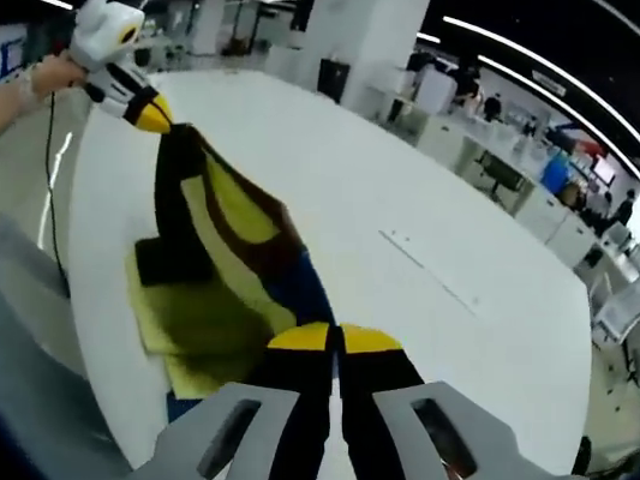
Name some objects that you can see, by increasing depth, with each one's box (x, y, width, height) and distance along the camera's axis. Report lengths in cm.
1. white cabinet: [515, 186, 53, 58]; 161.9 cm
2. white cabinet: [417, 116, 48, 56]; 214.4 cm
3. black office chair: [479, 151, 45, 55]; 253.8 cm
4. black office chair: [133, 48, 18, 19]; 332.7 cm

